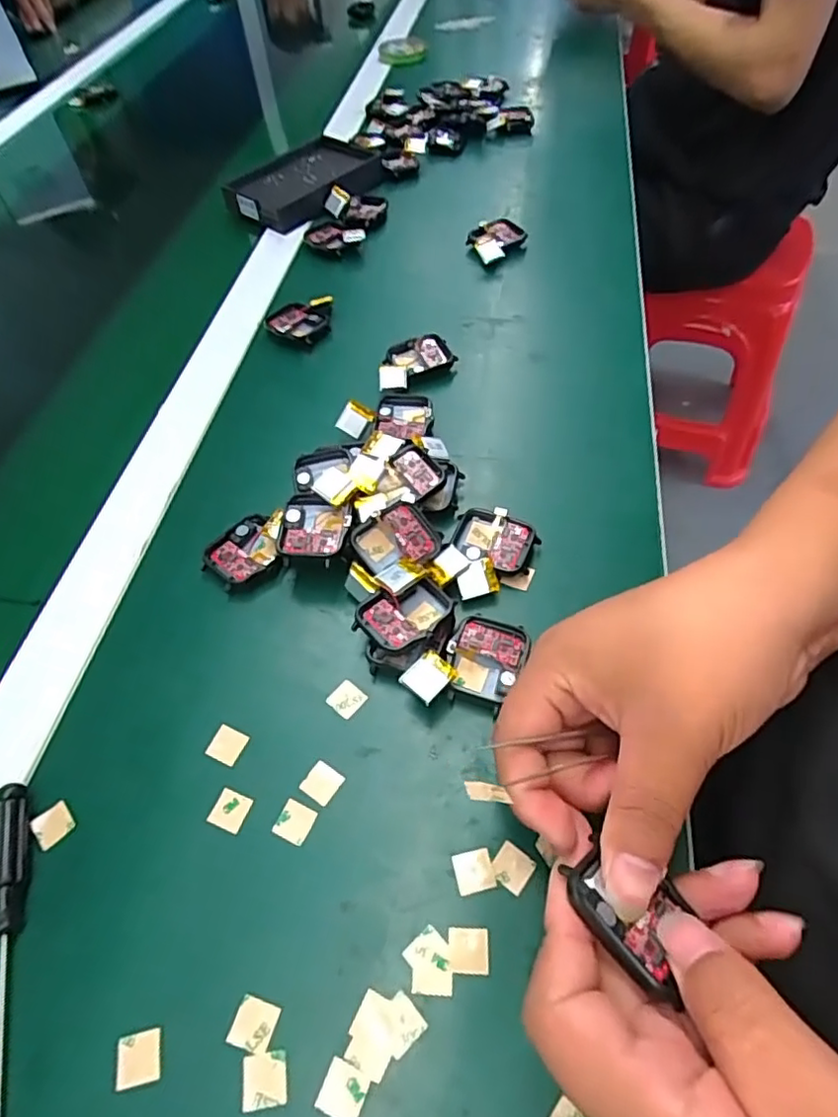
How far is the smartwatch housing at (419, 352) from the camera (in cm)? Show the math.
Edges: (381, 364), (450, 350)
Physical size ≈ 5.1 cm
Size in the image = √((450 − 381)² + (364 − 350)²) = 70 px
Focal length ≈ 610 px
Depth = focal length × physical size / size in the image = 610 × 5.1 / 70 = 44.4 cm
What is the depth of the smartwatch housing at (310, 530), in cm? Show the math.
Edges: (280, 527), (351, 527)
Physical size ≈ 3.9 cm
Size in the image = 351 − 280 = 71 px
Depth = focal length × physical size / size in the image = 610 × 3.9 / 71 = 33.5 cm
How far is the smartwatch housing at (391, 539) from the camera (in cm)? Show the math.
Edges: (362, 564), (429, 522)
Physical size ≈ 4.3 cm
Size in the image = √((429 − 362)² + (564 − 522)²) = 79 px
Depth = focal length × physical size / size in the image = 610 × 4.3 / 79 = 33.2 cm
